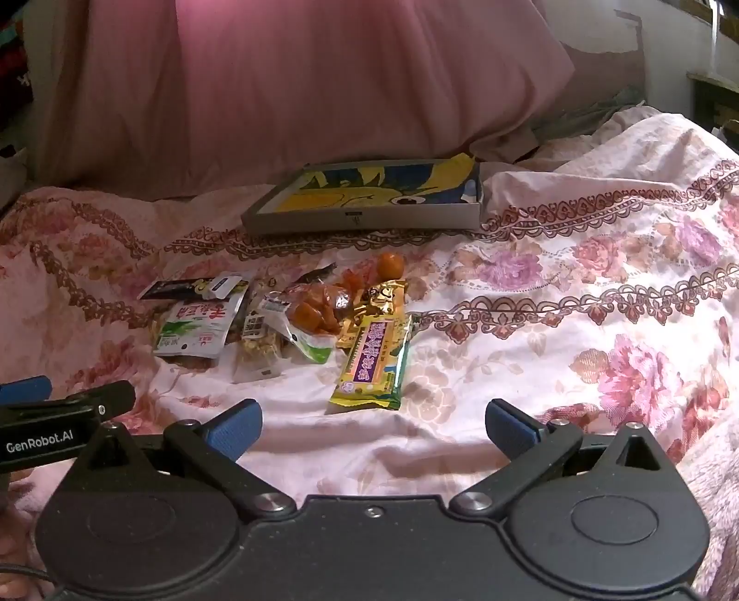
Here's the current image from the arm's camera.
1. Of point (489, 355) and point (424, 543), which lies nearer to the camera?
Point (424, 543) is closer.
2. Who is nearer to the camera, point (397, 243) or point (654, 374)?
Point (654, 374) is closest.
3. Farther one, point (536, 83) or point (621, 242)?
It's point (536, 83).
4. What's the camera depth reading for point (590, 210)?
About 412mm from the camera.
